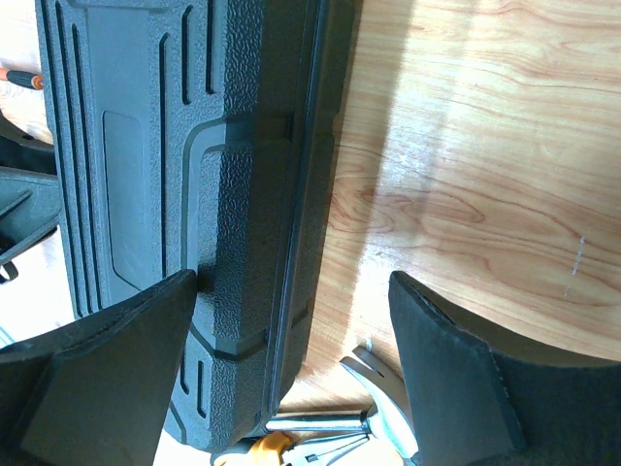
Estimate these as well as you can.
Q: Tell me the distance from the camera to pixel (291, 438). [cm] Number only.
A: 23.3
Q: Could you work out the distance between pixel (478, 207) and pixel (318, 148) in cm? Number only.
A: 6.7
Q: Work out how far pixel (320, 163) is from the camera's viewpoint. [cm] Number only.
A: 16.1
